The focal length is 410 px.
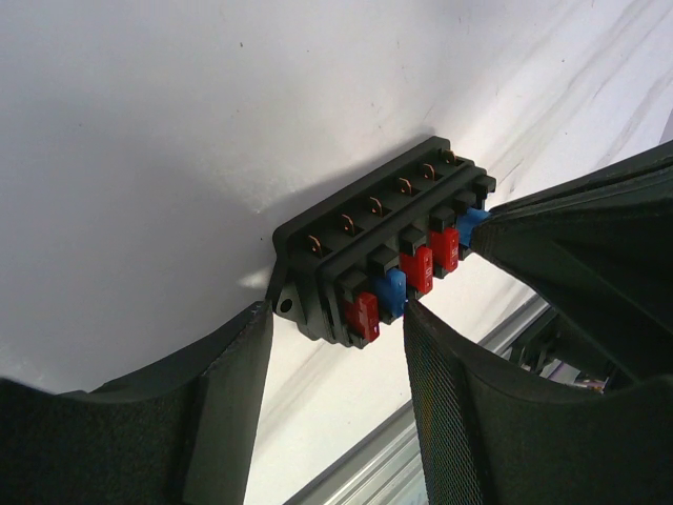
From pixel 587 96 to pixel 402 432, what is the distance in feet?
0.910

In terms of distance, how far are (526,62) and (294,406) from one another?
21.3cm

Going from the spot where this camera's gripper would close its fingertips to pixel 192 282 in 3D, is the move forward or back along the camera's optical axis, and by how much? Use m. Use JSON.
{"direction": "back", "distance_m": 0.022}

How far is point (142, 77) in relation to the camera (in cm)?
9.7

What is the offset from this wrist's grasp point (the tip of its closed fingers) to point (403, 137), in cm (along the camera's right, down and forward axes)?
(3.4, -6.6, 2.1)

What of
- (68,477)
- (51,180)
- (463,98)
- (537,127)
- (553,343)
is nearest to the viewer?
(68,477)

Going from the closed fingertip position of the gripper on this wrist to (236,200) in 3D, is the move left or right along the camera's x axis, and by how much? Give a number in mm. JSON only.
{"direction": "left", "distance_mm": 25}

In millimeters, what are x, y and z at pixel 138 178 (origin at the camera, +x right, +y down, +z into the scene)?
(-51, -19, 105)

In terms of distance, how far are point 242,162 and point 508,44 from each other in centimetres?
15.5

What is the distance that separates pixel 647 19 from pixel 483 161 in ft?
0.775

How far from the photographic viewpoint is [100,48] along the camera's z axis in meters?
0.089

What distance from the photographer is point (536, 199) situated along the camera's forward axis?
0.473ft

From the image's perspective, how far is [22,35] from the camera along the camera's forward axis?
0.080m

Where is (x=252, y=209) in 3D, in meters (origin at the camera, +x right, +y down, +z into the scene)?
(-0.027, -0.014, 0.133)

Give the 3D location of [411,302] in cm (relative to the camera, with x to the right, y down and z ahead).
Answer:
(2.6, 1.6, 14.0)

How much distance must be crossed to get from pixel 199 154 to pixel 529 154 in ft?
0.743

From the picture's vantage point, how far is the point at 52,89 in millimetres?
86

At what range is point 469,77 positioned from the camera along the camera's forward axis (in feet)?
0.614

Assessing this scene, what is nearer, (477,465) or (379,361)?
(477,465)

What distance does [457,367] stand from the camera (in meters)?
0.085

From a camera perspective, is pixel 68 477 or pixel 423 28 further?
pixel 423 28

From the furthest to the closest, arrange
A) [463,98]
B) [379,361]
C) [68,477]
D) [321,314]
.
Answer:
[379,361] > [463,98] > [321,314] > [68,477]

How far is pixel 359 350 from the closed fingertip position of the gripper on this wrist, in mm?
71

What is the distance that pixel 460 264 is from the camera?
9.95 inches

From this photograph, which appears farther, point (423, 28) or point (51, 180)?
point (423, 28)

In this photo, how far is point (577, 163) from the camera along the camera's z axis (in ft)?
1.113

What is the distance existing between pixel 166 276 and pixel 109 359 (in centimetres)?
2.9
